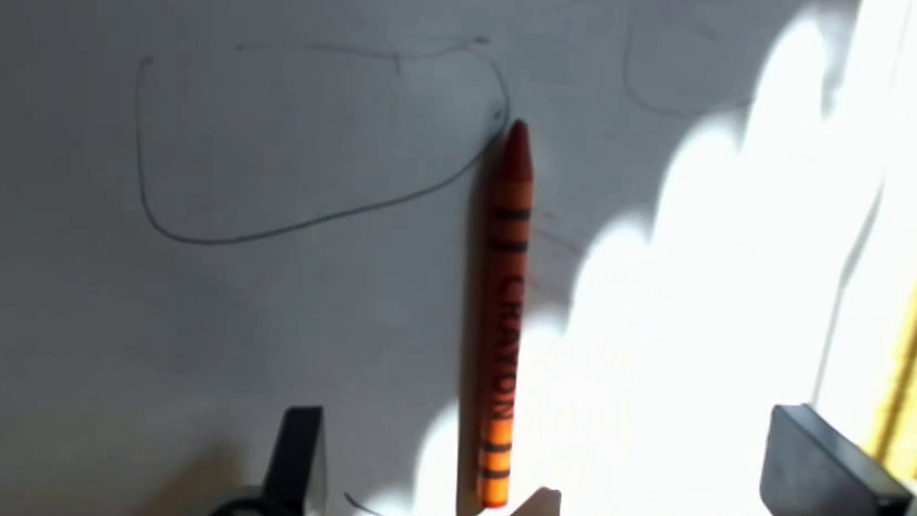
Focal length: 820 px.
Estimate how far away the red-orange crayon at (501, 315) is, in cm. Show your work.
Actual size ≈ 8.5 cm
Endpoints: (487, 507), (516, 120)
Size in pixels = √((516 - 487)² + (507 - 120)²) = 388 px
Depth = focal length · actual size / size in pixels = 820 · 8.5 / 388 = 18.0 cm
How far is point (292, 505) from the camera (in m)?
0.12
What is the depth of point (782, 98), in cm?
17.1
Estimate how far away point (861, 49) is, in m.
0.17
